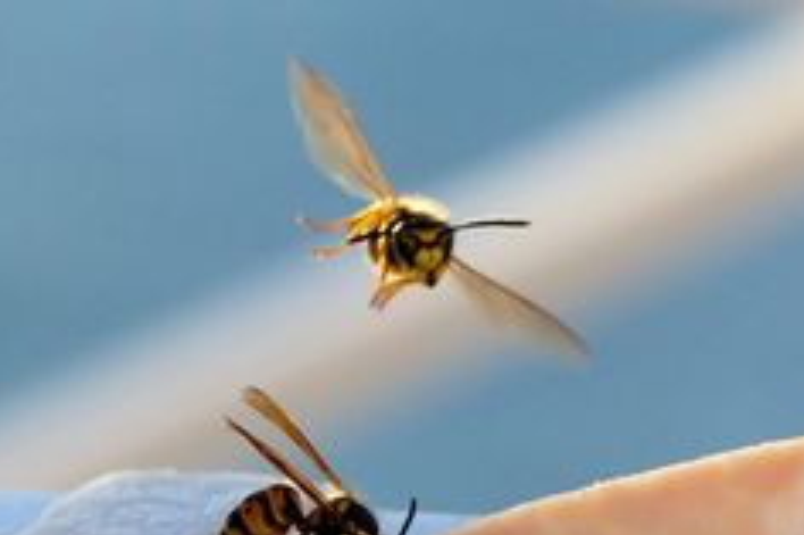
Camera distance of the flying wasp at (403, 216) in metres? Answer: 0.337 m
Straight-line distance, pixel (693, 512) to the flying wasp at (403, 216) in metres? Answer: 0.037 m
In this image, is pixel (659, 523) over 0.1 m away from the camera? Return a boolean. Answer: true
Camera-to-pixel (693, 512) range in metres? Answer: 0.310 m
